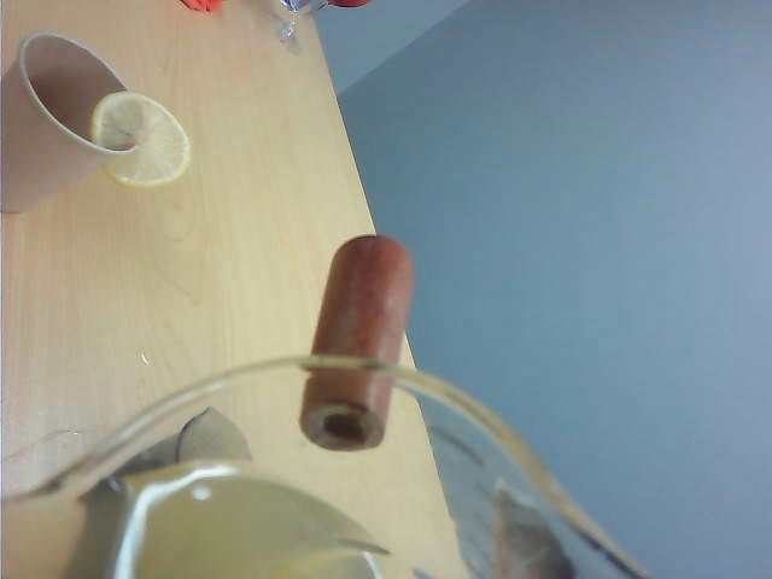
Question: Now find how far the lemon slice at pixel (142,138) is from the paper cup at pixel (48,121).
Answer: 2.2 inches.

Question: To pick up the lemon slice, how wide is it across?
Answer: 2.3 inches.

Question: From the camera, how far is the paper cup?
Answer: 11.0 inches.

